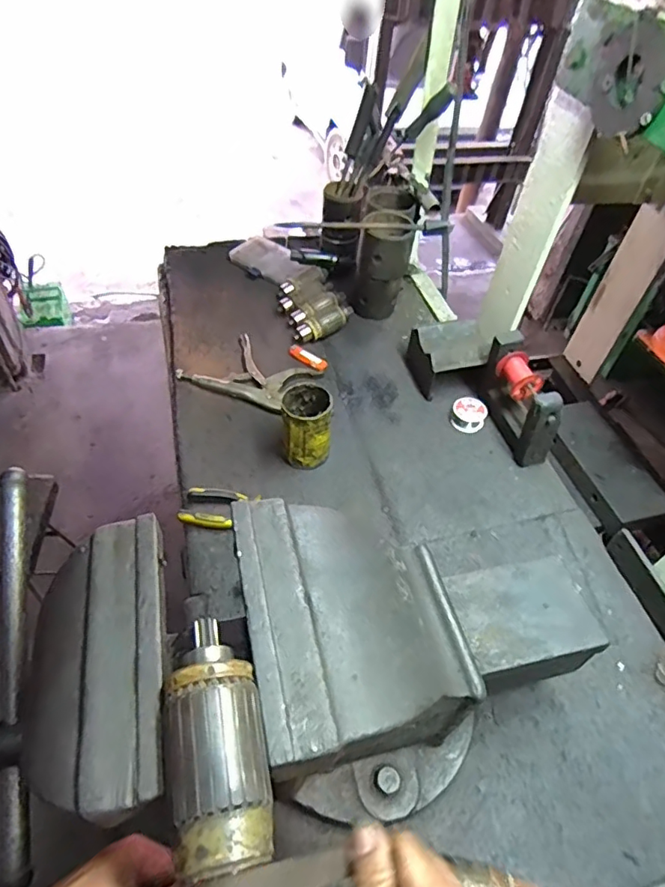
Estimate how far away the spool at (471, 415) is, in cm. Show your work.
Opposite edges: (449, 415), (488, 415)
Real size ≈ 6.6 cm
Size in pixels = 488 - 449 = 39 px
Focal length ≈ 530 px
Depth = focal length * real size / size in pixels = 530 * 6.6 / 39 = 89.7 cm
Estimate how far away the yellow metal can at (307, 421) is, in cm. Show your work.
Opposite edges: (307, 382), (307, 469)
Real size ≈ 13.2 cm
Size in pixels = 469 - 382 = 87 px
Depth = focal length * real size / size in pixels = 530 * 13.2 / 87 = 80.4 cm
